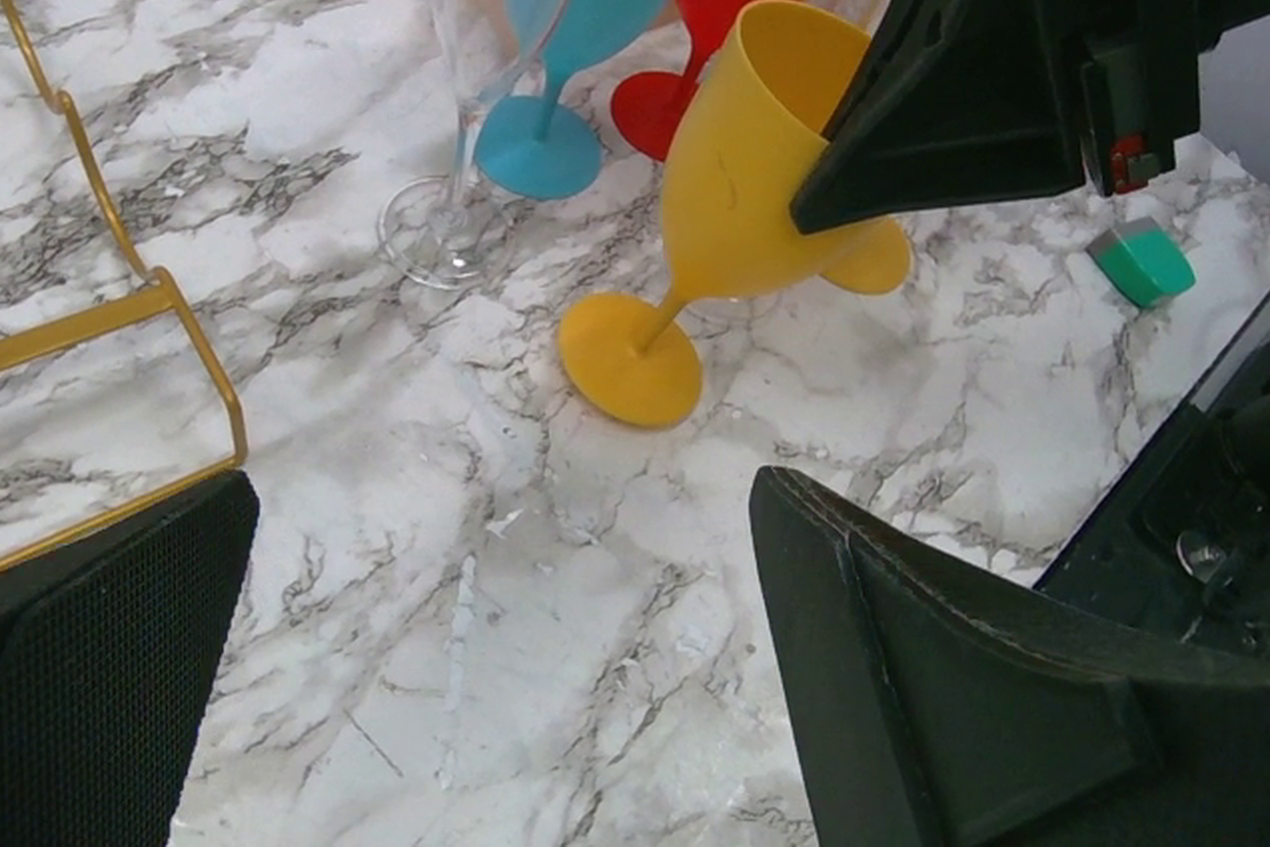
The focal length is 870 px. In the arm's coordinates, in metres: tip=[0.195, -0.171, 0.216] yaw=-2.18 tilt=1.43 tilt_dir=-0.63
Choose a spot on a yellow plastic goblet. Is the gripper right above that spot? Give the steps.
Yellow plastic goblet: at (749, 142)
Where the gripper would land: (405, 713)
Error right in the image ≈ 0.085 m
Error up in the image ≈ 0.147 m
Image right, in the arm's axes = (cos(yaw), sin(yaw)) = (cos(-2.18), sin(-2.18)) = (-0.572, -0.820)
Image up, in the arm's axes = (-sin(yaw), cos(yaw)) = (0.820, -0.572)
Move = error right × image right + error up × image up = 0.085 × (-0.572, -0.820) + 0.147 × (0.820, -0.572) = (0.072, -0.154) m
Target = tip + move = (0.195, -0.171) + (0.072, -0.154) = (0.267, -0.325) m
Length of the move = √(0.072² + (-0.154)²) = 0.170 m
Lined up (within 0.02 m)? 0.170 ≥ 0.02, so no
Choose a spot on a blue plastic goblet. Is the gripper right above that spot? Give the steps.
Blue plastic goblet: at (538, 148)
Where the gripper would land: (405, 713)
Error right in the image ≈ 0.047 m
Error up in the image ≈ 0.291 m
Image right, in the arm's axes = (cos(yaw), sin(yaw)) = (cos(-2.18), sin(-2.18)) = (-0.572, -0.820)
Image up, in the arm's axes = (-sin(yaw), cos(yaw)) = (0.820, -0.572)
Move = error right × image right + error up × image up = 0.047 × (-0.572, -0.820) + 0.291 × (0.820, -0.572) = (0.212, -0.205) m
Target = tip + move = (0.195, -0.171) + (0.212, -0.205) = (0.407, -0.376) m
Length of the move = √(0.212² + (-0.205)²) = 0.295 m
Lined up (within 0.02 m)? 0.295 ≥ 0.02, so no
